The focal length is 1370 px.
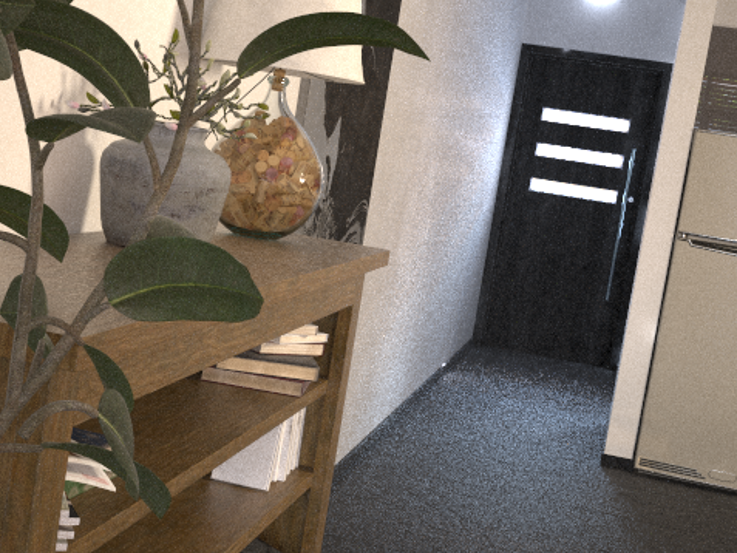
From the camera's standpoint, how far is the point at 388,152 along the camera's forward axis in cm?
569

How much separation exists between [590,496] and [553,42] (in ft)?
15.7

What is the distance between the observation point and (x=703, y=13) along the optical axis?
6.67 metres

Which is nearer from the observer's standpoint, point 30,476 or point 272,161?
point 30,476

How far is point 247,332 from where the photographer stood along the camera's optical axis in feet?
7.72

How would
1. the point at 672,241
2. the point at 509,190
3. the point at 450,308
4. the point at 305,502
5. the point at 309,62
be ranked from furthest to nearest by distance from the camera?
the point at 509,190
the point at 450,308
the point at 672,241
the point at 305,502
the point at 309,62

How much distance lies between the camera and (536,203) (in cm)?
1038

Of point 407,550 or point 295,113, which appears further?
point 407,550

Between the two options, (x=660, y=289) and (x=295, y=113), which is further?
(x=660, y=289)

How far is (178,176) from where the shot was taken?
2411 millimetres

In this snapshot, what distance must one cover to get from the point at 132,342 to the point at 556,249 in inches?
350

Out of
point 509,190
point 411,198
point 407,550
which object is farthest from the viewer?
point 509,190

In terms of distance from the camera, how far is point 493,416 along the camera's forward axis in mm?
7726

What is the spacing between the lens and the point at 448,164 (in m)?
7.53

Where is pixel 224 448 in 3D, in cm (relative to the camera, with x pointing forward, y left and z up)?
(246, 26, -31)

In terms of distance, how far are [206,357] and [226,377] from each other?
0.90 meters

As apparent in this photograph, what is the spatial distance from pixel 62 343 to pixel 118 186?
1.16m

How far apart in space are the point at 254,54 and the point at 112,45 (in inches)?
5.6

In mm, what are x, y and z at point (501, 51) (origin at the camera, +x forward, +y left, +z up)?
(9035, -866, 1473)

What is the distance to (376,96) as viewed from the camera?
5073 millimetres

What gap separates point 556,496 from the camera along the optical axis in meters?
6.10

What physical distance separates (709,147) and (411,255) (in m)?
1.51

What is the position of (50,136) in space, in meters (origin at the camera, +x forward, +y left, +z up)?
(1.22, 0.29, 0.13)
